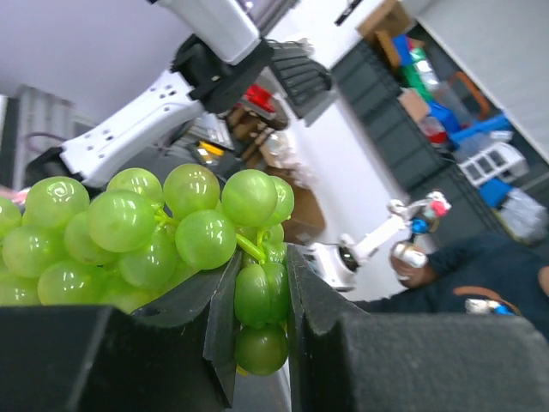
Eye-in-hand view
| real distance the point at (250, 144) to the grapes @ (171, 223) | 2.5 metres |
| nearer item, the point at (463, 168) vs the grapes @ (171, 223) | the grapes @ (171, 223) |
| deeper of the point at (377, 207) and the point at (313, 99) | the point at (377, 207) |
